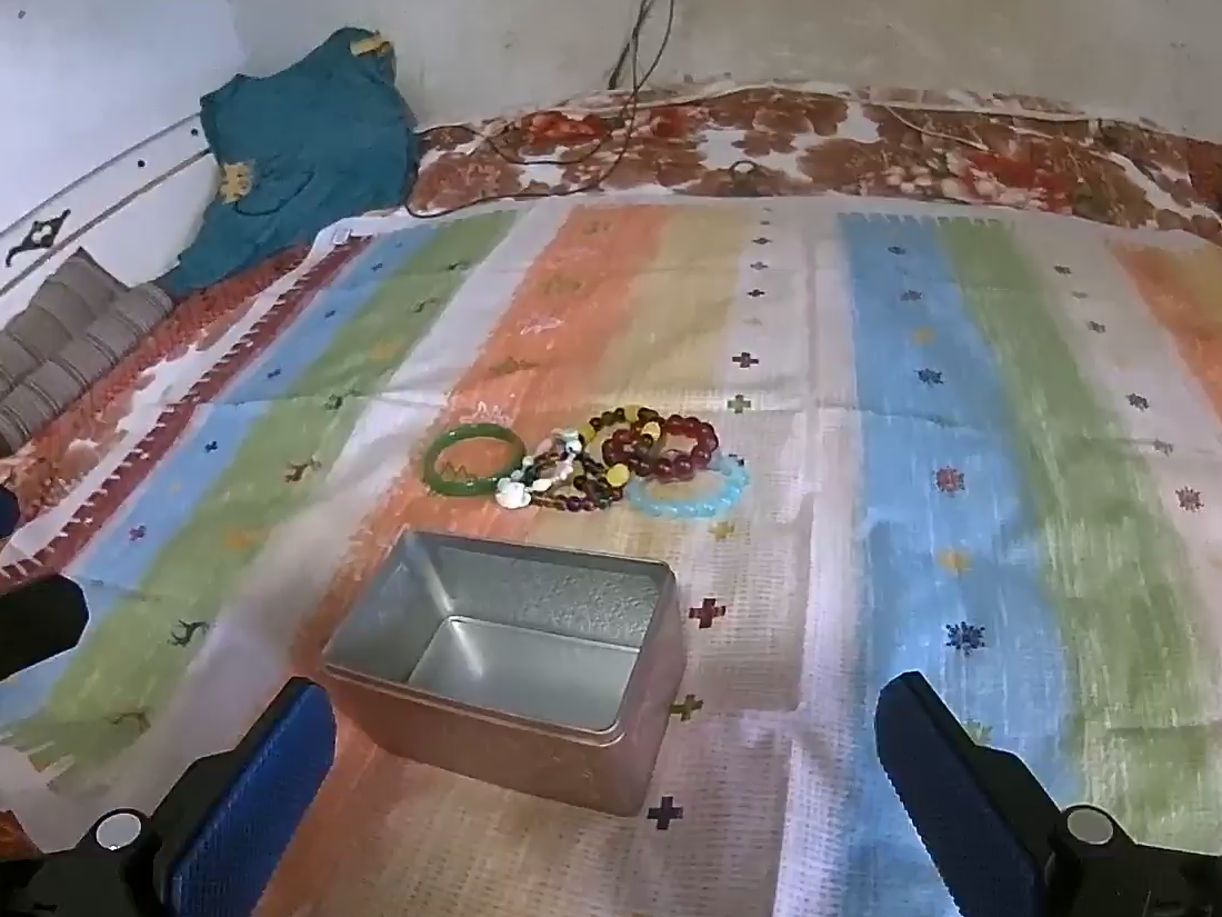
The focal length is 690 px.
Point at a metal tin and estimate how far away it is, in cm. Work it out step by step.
Pixel: (509, 665)
Opposite edges: (474, 777), (531, 547)
Size in the image = sqrt((531 - 474)^2 + (777 - 547)^2) = 237 px
Actual size ≈ 11.0 cm
Depth = focal length * actual size / size in the image = 690 * 11.0 / 237 = 32.0 cm
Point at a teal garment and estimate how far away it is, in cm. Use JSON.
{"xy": [324, 138], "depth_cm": 96.3}
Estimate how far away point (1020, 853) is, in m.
0.063
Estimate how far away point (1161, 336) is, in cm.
47.9
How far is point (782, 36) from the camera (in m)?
0.861
